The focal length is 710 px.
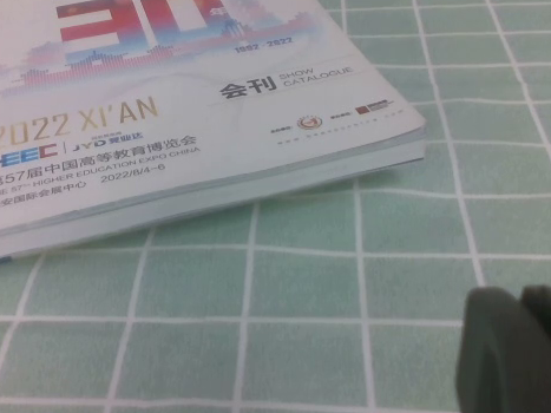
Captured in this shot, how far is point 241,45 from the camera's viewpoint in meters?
0.377

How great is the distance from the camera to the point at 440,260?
29.3 cm

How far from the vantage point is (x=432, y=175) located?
33.5cm

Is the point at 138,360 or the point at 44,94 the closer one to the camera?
the point at 138,360

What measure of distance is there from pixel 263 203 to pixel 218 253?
0.037m

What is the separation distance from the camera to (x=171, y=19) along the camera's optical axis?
1.318 ft

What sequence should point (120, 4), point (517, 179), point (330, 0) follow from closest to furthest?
point (517, 179) < point (120, 4) < point (330, 0)

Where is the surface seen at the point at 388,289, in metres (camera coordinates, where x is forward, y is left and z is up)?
(0.281, -0.044, -0.032)

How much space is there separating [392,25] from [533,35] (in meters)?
0.081

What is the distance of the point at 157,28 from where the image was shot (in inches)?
15.52

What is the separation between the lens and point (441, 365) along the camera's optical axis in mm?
252

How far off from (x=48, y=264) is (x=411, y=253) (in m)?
0.151

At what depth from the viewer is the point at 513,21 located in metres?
0.444

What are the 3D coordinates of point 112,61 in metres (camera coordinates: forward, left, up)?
(0.370, 0.085, 0.076)

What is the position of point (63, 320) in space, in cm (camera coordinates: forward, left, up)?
(27.2, 8.2, -4.4)

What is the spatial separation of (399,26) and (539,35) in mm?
80

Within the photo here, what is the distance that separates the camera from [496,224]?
12.14 inches

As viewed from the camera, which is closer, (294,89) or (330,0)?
(294,89)

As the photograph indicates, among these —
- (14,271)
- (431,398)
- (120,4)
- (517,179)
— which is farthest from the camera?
(120,4)

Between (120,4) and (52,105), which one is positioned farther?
(120,4)

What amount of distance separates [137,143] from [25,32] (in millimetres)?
133

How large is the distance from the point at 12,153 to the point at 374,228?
16.3 centimetres

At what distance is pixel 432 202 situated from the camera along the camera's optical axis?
0.320m
